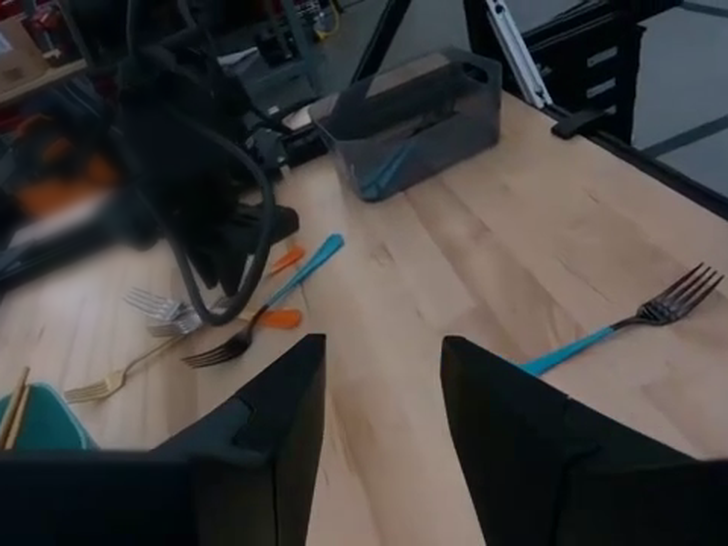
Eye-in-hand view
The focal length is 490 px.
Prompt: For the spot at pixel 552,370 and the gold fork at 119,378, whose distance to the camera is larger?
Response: gold fork at 119,378

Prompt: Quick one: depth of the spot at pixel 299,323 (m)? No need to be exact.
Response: 0.44

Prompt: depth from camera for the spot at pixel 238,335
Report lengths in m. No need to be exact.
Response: 0.45

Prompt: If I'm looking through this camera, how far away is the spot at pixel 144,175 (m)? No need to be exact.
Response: 0.32

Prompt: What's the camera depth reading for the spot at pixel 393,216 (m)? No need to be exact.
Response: 0.52

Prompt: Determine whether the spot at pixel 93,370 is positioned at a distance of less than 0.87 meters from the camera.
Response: Yes

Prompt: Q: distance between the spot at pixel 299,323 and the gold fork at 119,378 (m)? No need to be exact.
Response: 0.18

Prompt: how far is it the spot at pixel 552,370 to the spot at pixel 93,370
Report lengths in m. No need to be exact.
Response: 0.42

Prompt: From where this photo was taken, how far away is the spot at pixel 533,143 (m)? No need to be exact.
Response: 0.55

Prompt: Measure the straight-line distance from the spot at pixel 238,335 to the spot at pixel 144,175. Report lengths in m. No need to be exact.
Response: 0.18

